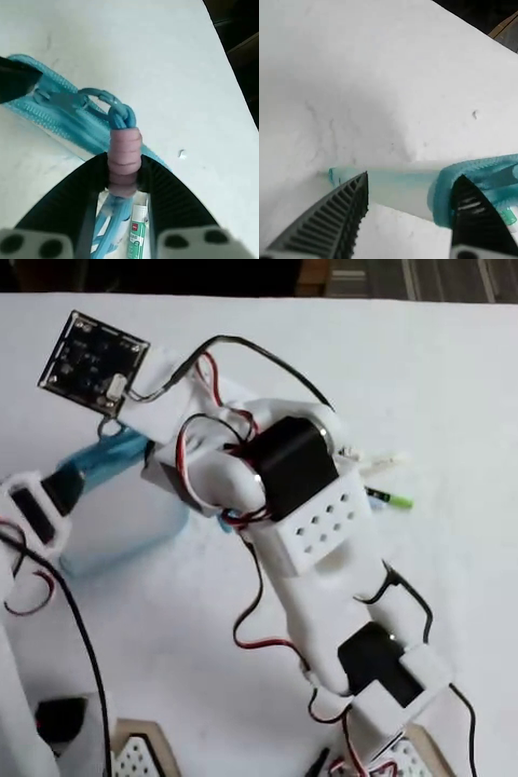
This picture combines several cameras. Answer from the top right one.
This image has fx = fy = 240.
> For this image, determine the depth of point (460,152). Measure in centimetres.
35.3 centimetres.
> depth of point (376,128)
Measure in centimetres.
33.4 centimetres.
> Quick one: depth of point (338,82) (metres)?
0.341 metres.
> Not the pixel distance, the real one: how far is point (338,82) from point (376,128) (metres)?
0.084 metres.
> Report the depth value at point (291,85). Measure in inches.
12.7 inches.
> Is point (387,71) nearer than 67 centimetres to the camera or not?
Yes.
